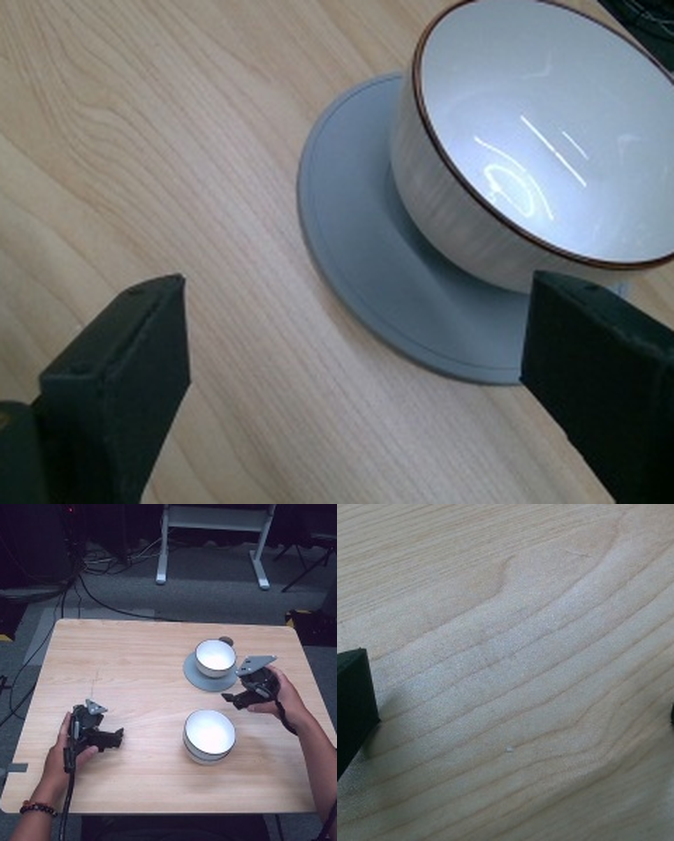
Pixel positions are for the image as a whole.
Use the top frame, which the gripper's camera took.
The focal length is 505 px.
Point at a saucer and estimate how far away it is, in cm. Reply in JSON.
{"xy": [352, 227], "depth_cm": 20.9}
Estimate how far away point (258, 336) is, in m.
0.185
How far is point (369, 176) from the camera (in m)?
0.222
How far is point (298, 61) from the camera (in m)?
0.248
